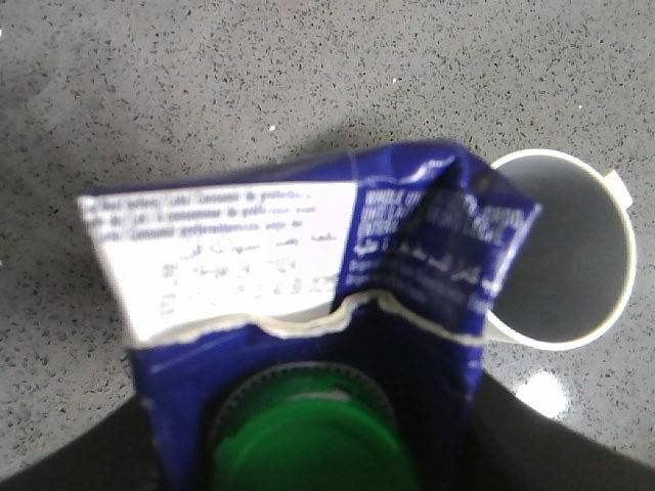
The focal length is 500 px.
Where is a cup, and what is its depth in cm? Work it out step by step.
Location: (576, 309)
Endpoints: (558, 350), (567, 154)
Size in pixels = sqrt((567 - 558)^2 + (350 - 154)^2) = 196 px
Physical size: about 8.9 cm
Distance from the camera = focal length * physical size / size in pixels = 500 * 8.9 / 196 = 22.7 cm
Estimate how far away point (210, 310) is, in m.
0.071
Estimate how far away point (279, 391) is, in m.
0.077
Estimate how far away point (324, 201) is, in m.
0.069
